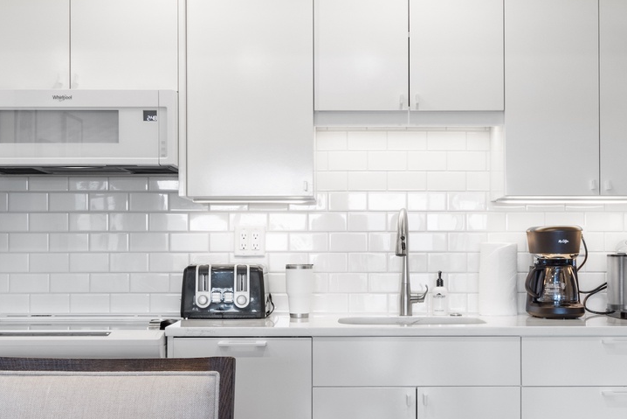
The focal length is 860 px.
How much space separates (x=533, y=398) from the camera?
2.78m

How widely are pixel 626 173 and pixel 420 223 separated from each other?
32.0 inches

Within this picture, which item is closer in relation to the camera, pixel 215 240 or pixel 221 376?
pixel 221 376

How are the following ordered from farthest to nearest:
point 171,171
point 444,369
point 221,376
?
point 171,171, point 444,369, point 221,376

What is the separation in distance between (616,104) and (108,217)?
200 cm

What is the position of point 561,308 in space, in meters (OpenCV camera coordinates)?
(0.90, 0.36, 3.05)

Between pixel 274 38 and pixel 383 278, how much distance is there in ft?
3.37

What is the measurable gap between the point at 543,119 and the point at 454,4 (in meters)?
0.53

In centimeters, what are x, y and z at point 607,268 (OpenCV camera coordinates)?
(117, 23, 335)

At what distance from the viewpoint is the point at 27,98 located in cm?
309

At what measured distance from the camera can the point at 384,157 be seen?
11.3 feet

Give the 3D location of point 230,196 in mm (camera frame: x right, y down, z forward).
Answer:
(-302, -45, 3168)

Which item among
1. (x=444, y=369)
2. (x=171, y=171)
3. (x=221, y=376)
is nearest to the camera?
(x=221, y=376)

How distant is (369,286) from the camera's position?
3.44 meters

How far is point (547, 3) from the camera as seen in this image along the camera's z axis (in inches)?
124

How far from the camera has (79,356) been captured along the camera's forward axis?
2.81 m

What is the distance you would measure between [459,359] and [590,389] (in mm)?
446

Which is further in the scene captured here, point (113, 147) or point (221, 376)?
point (113, 147)

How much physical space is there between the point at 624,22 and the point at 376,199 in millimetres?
1141

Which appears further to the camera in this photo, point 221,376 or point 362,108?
point 362,108

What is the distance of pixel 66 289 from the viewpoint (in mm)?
3464

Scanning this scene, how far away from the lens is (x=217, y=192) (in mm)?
3161

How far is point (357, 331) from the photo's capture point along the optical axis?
2822 mm
